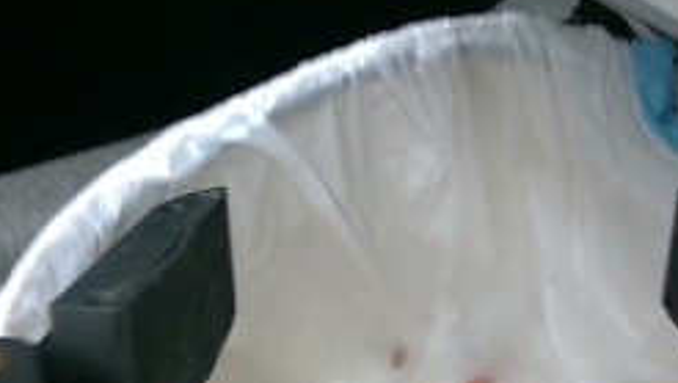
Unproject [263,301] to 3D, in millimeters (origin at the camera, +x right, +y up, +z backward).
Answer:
(-29, -43, -236)

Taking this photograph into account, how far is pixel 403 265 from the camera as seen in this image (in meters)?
0.271

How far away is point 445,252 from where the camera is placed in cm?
26.8

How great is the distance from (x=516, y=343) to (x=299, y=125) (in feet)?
0.524

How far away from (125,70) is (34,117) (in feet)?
0.620

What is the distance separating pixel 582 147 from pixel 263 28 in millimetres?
984

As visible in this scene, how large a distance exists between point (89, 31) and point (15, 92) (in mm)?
179

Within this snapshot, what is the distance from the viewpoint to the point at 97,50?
41.69 inches

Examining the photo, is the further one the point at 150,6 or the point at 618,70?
the point at 150,6

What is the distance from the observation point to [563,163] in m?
0.205

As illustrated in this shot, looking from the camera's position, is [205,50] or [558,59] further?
[205,50]

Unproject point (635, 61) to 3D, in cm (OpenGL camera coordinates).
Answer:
(9.2, 4.0, -17.8)

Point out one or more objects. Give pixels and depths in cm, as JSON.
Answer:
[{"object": "bag", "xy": [461, 307], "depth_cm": 28.4}]

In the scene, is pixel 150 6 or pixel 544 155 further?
pixel 150 6

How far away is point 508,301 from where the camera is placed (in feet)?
0.891

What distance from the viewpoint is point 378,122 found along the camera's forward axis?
211 millimetres

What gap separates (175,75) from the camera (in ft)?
3.729

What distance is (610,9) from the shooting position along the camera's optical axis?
0.611 ft
